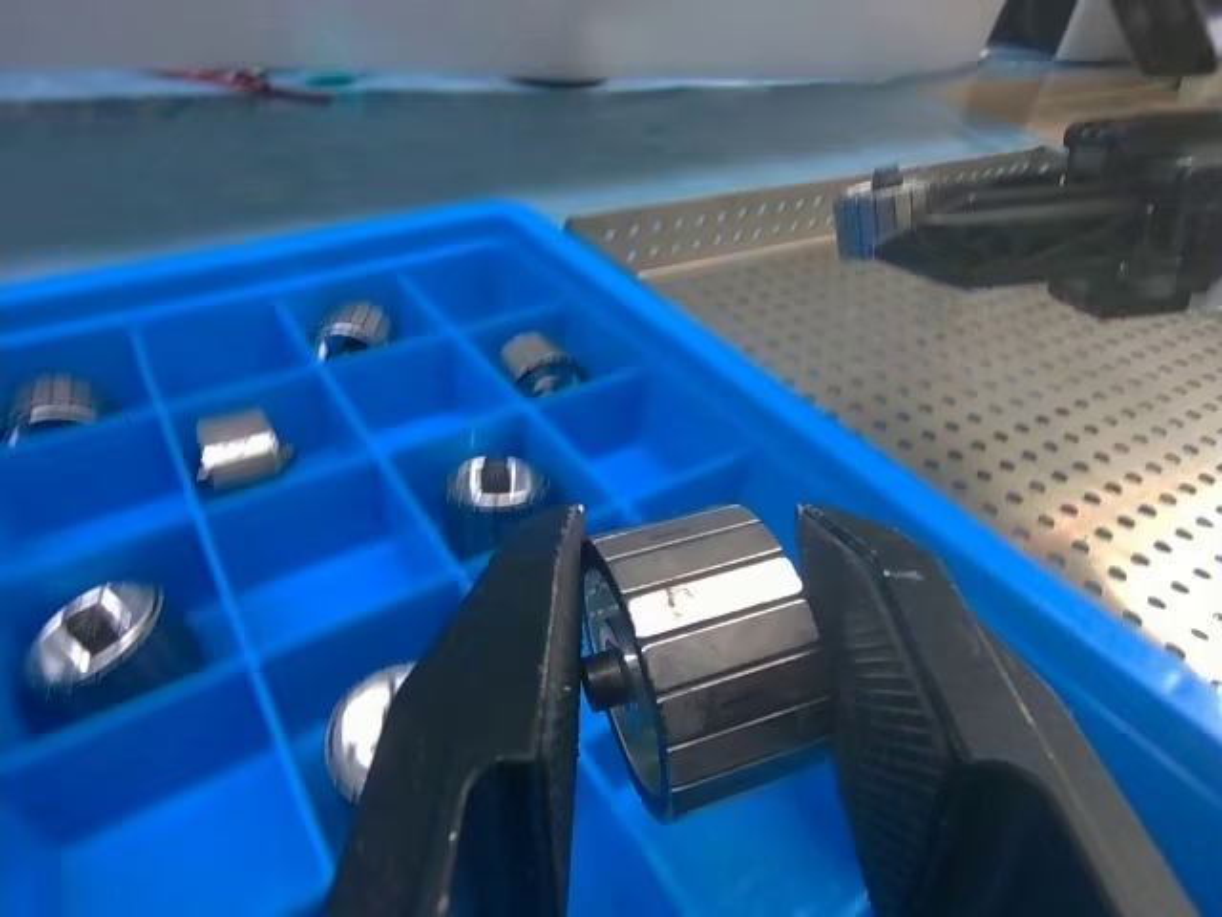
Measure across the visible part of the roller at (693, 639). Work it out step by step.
True size ≈ 3.3 cm
Opposite edges: (652, 524), (746, 785)
Size in the image = √((746 − 652)² + (785 − 524)²) = 277 px
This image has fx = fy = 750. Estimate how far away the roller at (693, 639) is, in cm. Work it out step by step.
Distance = focal length × true size ÷ size in the image = 750 × 3.3 ÷ 277 = 8.9 cm
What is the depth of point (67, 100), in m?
0.59
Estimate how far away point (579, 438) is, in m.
0.26
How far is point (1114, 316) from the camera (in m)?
0.22
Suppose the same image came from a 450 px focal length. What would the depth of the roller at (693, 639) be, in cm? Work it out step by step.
Distance = focal length × true size ÷ size in the image = 450 × 3.3 ÷ 277 = 5.4 cm
